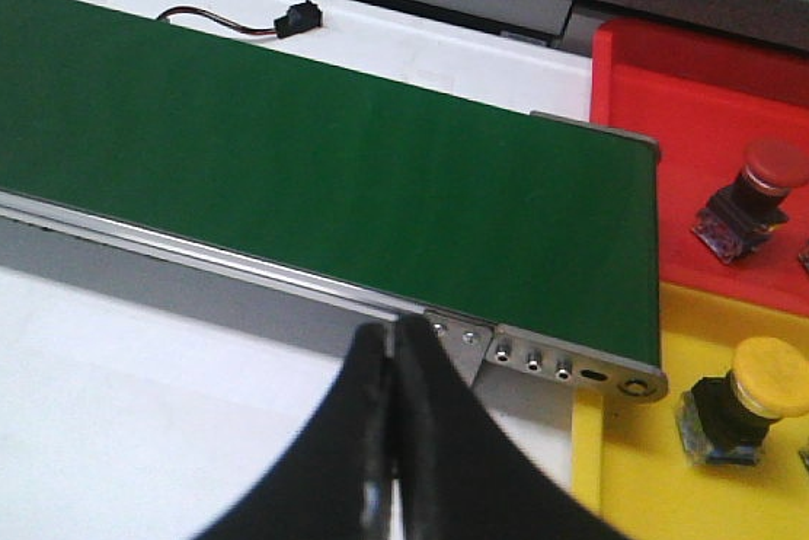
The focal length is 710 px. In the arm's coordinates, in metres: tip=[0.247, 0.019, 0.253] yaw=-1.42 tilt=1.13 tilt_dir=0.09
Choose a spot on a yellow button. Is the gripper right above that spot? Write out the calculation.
Yellow button: at (774, 379)
Where the gripper would land: below the picture
Gap right in the picture ≈ 0.185 m
Gap up in the picture ≈ 0.100 m
Picture right, in the arm's axes = (cos(yaw), sin(yaw)) = (cos(-1.42), sin(-1.42)) = (0.150, -0.989)
Picture up, in the arm's axes = (-sin(yaw), cos(yaw)) = (0.989, 0.150)
Move = gap right × picture right + gap up × picture up = 0.185 × (0.150, -0.989) + 0.100 × (0.989, 0.150) = (0.127, -0.168) m
Goal = tip + move = (0.247, 0.019) + (0.127, -0.168) = (0.374, -0.149) m
Length of the move = √(0.127² + (-0.168)²) = 0.211 m
Lined up (within 0.02 m)? 0.211 ≥ 0.02, so no
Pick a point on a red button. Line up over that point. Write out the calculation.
Red button: at (777, 162)
Where the gripper would land: below the picture
Gap right in the picture ≈ 0.237 m
Gap up in the picture ≈ 0.235 m
Picture right, in the arm's axes = (cos(yaw), sin(yaw)) = (cos(-1.42), sin(-1.42)) = (0.150, -0.989)
Picture up, in the arm's axes = (-sin(yaw), cos(yaw)) = (0.989, 0.150)
Move = gap right × picture right + gap up × picture up = 0.237 × (0.150, -0.989) + 0.235 × (0.989, 0.150) = (0.268, -0.199) m
Goal = tip + move = (0.247, 0.019) + (0.268, -0.199) = (0.515, -0.180) m
Length of the move = √(0.268² + (-0.199)²) = 0.334 m
Lined up to begin with (within 0.02 m)? 0.334 ≥ 0.02, so no
